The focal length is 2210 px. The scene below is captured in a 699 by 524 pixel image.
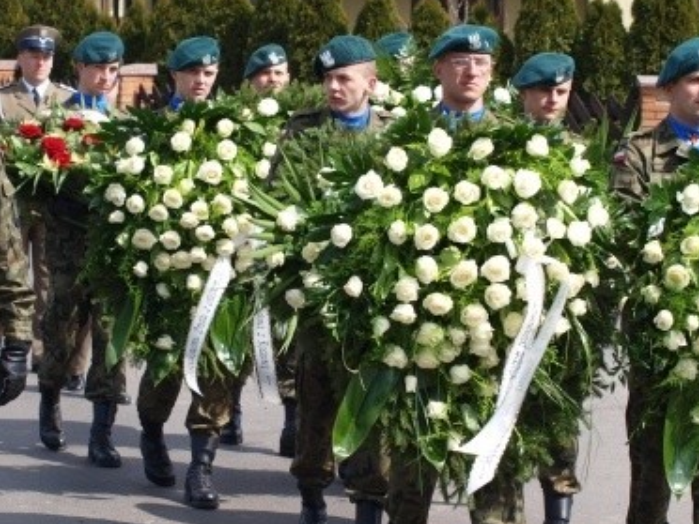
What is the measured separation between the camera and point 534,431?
7.22m

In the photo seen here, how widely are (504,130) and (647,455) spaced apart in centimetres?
131

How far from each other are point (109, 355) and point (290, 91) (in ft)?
5.24

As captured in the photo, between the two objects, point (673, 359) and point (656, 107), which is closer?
point (673, 359)

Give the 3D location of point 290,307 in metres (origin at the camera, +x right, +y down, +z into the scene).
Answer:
(-0.20, 0.15, 7.57)

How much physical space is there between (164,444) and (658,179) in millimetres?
3456

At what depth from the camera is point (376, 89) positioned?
10.3m

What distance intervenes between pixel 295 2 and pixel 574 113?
22.8ft

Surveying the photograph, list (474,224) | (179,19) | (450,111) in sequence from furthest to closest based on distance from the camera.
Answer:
1. (179,19)
2. (450,111)
3. (474,224)

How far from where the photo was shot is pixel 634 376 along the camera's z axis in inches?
298

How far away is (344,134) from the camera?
27.3 ft

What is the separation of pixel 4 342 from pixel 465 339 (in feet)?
4.78

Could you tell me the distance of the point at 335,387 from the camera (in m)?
7.52

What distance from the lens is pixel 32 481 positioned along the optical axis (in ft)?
33.3

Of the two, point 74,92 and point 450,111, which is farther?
point 74,92

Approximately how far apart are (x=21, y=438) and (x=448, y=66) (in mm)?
3988

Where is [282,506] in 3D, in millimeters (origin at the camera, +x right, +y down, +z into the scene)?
(-295, 1080, 9774)

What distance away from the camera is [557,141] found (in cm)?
723

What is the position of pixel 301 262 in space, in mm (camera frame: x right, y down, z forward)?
(-164, 0, 7586)

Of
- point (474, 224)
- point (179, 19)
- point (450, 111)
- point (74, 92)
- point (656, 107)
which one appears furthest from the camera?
point (179, 19)

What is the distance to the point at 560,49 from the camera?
91.0 feet

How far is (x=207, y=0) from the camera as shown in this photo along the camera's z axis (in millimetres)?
31321

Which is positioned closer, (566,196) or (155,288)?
(566,196)
